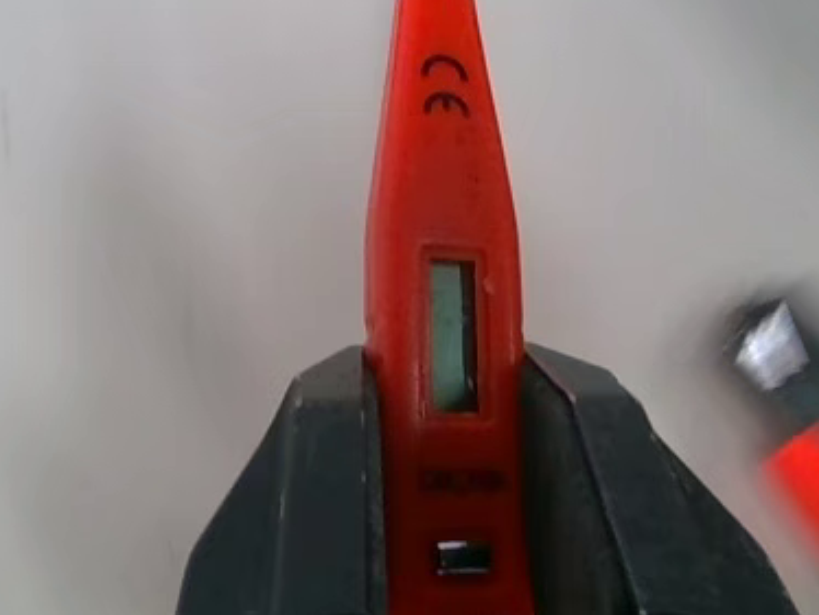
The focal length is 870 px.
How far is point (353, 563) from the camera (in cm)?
6.3
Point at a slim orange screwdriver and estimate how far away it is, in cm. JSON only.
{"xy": [443, 307], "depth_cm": 8.7}
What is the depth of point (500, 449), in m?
0.085
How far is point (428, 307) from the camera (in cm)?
8.7
